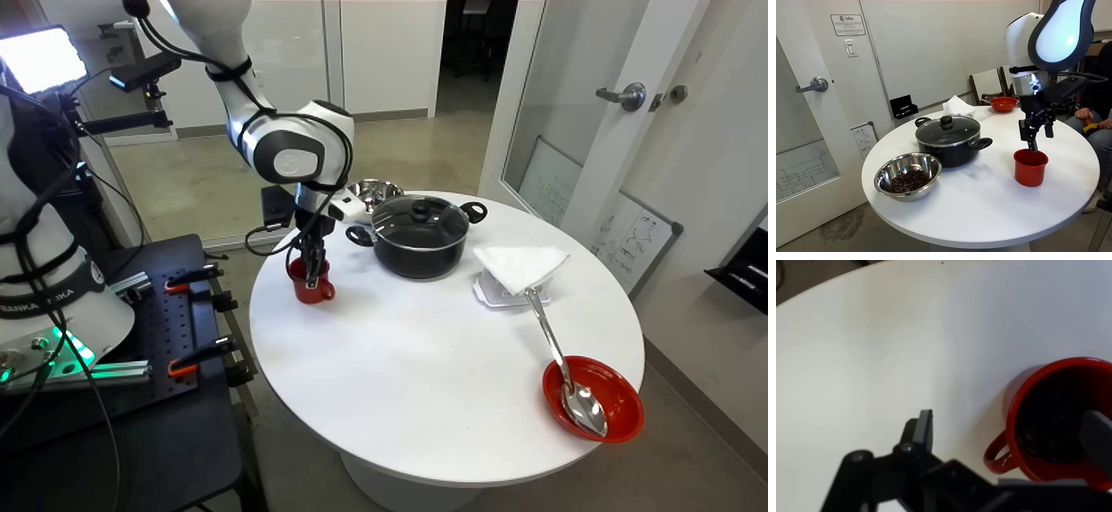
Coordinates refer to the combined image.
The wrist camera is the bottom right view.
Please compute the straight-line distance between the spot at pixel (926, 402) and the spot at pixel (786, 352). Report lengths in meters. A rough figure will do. 0.15 meters
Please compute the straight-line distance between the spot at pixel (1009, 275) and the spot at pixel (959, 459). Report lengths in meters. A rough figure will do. 0.18 meters
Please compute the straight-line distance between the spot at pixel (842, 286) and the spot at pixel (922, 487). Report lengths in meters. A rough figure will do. 0.23 meters
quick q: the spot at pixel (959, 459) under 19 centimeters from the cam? No
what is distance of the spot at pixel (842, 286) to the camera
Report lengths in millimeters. 265 millimeters
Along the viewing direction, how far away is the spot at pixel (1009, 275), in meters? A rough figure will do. 0.25 meters
